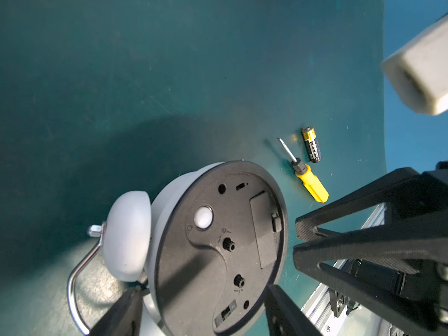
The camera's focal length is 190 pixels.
[request] If the robot turns its camera a little to the right, does the battery at pixel [308, 132] move toward the middle of the view?
[reply] yes
[request] To spot the battery at pixel [308, 132] near the end of an edge-to-edge sweep of the photo, should the sweep begin at the right or left edge?
[reply] left
